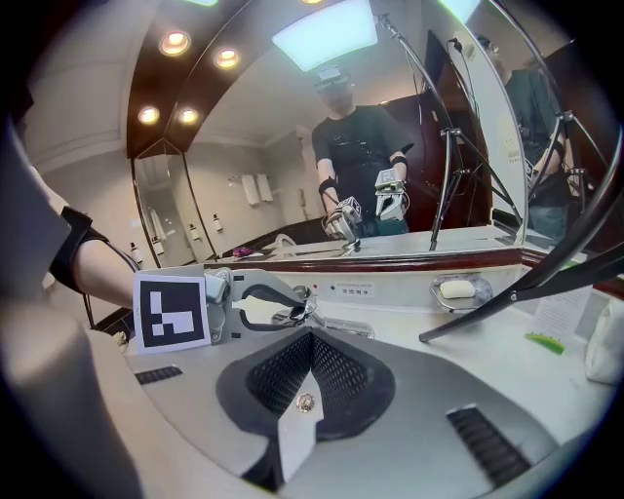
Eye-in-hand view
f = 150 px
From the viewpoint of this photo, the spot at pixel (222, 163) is 1.361 m away.
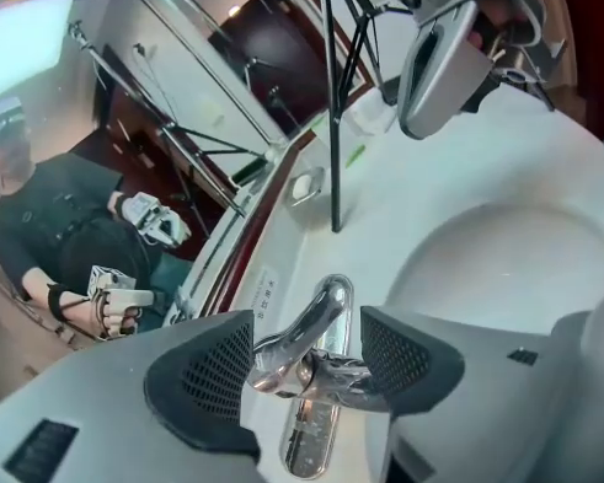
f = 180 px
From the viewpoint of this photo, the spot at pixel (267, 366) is 0.138 m away.
